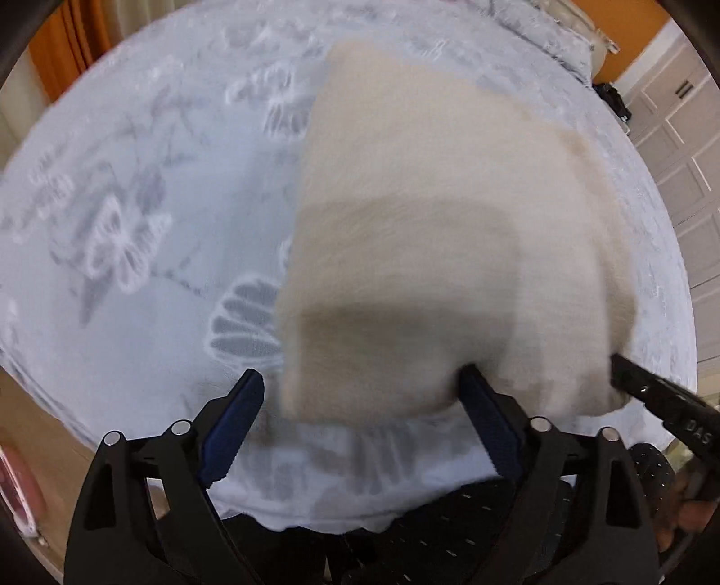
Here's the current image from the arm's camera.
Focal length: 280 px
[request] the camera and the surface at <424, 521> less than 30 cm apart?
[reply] Yes
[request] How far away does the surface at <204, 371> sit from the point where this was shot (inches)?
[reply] Estimated at 4.9 in.
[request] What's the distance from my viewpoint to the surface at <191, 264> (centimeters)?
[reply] I'd say 13.8 cm.
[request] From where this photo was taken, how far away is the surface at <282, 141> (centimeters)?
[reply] I'd estimate 17.5 cm.
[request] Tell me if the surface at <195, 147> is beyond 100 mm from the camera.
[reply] Yes
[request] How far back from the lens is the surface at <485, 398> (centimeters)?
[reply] It's roughly 8.6 cm from the lens.
